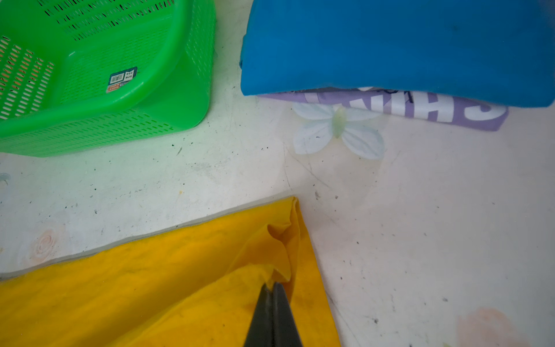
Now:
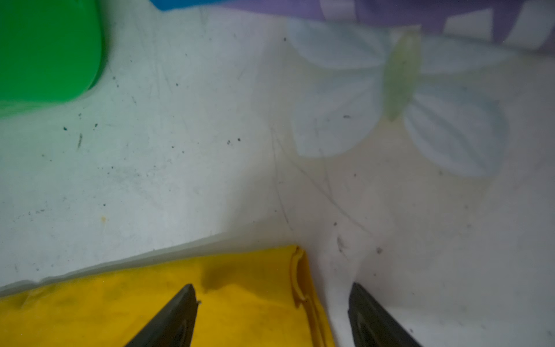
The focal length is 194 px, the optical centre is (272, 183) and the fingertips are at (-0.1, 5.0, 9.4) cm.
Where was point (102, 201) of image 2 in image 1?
[183, 182]
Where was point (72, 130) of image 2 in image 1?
[177, 145]
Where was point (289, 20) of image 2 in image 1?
[293, 102]
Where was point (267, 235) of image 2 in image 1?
[278, 194]
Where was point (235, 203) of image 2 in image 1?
[262, 178]
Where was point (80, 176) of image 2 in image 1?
[173, 169]
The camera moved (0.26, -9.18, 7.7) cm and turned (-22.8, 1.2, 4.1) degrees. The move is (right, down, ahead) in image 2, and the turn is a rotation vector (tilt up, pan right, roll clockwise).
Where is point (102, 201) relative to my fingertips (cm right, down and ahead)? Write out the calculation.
Match in image 1: (183, 182)
Lens distortion: small
Without the rotation = (183, 182) rotated by (22.8, -1.2, -4.1) degrees = (168, 107)
Shift in y = 107 - 201 = -94 px
Pixels from centre = 107 - 183 = -76 px
Depth = (focal length × move down - pixels from centre × move ahead) / shift = (194 × (-9.18) - (-76) × 7.7) / (-94) = (-1780.92 - (-585.2)) / (-94) = -1195.72 / (-94) = 12.7 cm
Right of the camera = (x - centre x) × depth / focal length = (102 - 272) × 12.7 / 194 = -11.1 cm
Down from the camera = (y - centre y) × depth / focal length = (201 - 183) × 12.7 / 194 = 1.2 cm
Offset = (right, down, depth) - fingertips = (-11.1, 1.2, 12.7) - (-0.1, 5.0, 9.4) = (-11.0, -3.8, 3.3) cm
Between the fingers? no
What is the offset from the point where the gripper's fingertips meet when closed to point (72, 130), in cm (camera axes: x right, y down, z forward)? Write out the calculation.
Match in image 1: (177, 145)
Lens distortion: small
Without the rotation = (177, 145) rotated by (22.8, -1.2, -4.1) degrees = (149, 61)
Shift in x = 149 - 72 = 77 px
Pixels from centre = 149 - 272 = -123 px
Depth = (focal length × move right - pixels from centre × move ahead) / shift = (194 × 0.26 - (-123) × 7.7) / 77 = (50.44 - (-947.1)) / 77 = 997.54 / 77 = 13.0 cm
Right of the camera = (x - centre x) × depth / focal length = (72 - 272) × 13.0 / 194 = -13.4 cm
Down from the camera = (y - centre y) × depth / focal length = (130 - 183) × 13.0 / 194 = -3.6 cm
Offset = (right, down, depth) - fingertips = (-13.4, -3.6, 13.0) - (-0.1, 5.0, 9.4) = (-13.3, -8.6, 3.6) cm
Between the fingers? no
